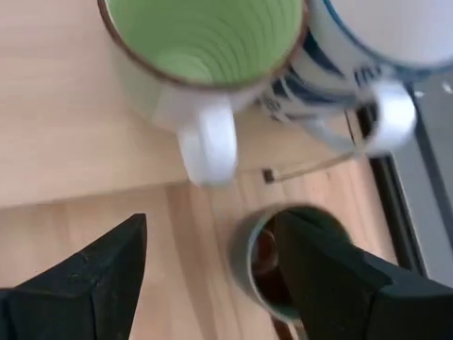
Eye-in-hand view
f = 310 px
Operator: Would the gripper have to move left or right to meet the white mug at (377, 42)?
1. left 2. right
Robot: 2
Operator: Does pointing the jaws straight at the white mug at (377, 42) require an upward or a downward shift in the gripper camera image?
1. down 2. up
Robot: 2
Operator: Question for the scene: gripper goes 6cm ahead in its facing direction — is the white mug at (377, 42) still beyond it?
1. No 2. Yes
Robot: 1
